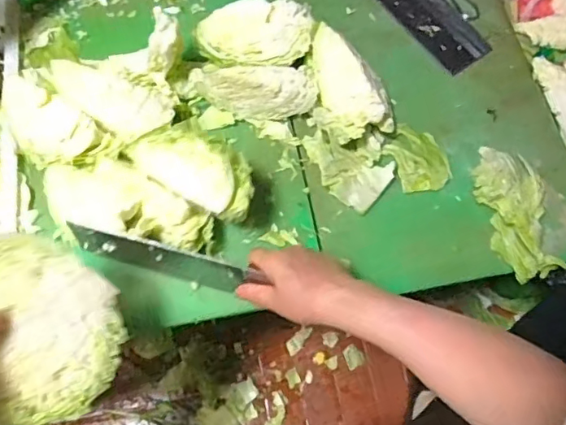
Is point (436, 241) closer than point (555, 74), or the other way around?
point (436, 241)

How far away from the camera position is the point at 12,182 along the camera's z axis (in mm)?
682

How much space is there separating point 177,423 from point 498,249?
56.7cm

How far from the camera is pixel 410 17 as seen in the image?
780 mm

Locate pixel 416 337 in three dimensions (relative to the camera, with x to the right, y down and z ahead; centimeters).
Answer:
(10.8, 10.1, 42.9)

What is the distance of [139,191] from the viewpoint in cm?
59.8

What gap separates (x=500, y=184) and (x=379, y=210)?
6.33 inches

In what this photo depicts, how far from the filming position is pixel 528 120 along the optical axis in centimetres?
72.2

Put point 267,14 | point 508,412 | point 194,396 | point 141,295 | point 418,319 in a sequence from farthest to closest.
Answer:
1. point 194,396
2. point 267,14
3. point 141,295
4. point 418,319
5. point 508,412

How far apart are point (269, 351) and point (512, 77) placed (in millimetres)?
581

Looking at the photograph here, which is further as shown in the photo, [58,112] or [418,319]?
[58,112]

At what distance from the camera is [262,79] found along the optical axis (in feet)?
2.174

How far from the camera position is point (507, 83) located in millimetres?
735

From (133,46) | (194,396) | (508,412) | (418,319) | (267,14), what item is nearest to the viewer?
(508,412)

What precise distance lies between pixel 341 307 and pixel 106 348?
227mm

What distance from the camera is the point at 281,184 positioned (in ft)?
2.229

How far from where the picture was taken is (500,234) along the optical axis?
0.654m

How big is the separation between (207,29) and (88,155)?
23.1cm

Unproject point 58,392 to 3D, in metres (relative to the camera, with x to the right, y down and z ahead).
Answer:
(-0.198, 0.158, 0.479)

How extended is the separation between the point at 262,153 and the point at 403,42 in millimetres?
282

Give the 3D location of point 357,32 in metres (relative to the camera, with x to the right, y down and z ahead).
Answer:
(0.112, -0.272, 0.777)

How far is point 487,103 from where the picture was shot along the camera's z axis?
0.732m

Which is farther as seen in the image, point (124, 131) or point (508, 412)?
point (124, 131)
